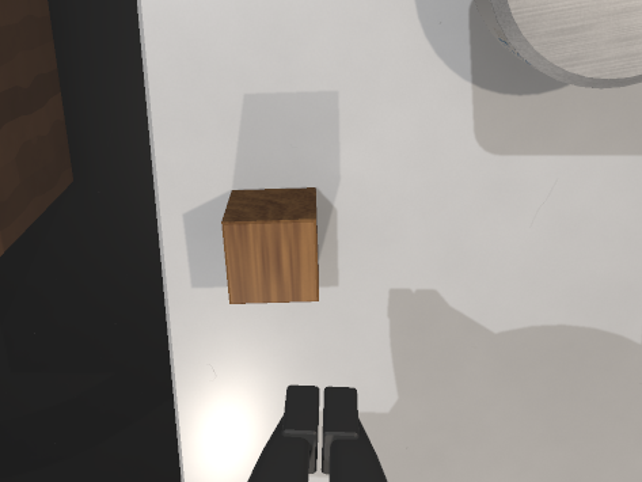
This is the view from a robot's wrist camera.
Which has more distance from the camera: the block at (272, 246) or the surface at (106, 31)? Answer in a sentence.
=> It's the surface at (106, 31).
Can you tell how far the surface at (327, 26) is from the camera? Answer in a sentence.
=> It's about 241 mm away.
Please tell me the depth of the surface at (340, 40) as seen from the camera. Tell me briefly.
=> Somewhere near 243 mm.
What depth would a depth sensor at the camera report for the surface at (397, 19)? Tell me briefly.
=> About 241 mm from the camera.
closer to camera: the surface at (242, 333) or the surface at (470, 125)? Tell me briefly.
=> Closer: the surface at (470, 125)
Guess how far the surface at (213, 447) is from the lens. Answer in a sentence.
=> Its depth is about 324 mm.
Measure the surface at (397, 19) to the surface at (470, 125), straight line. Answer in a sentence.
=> The distance is about 50 mm.
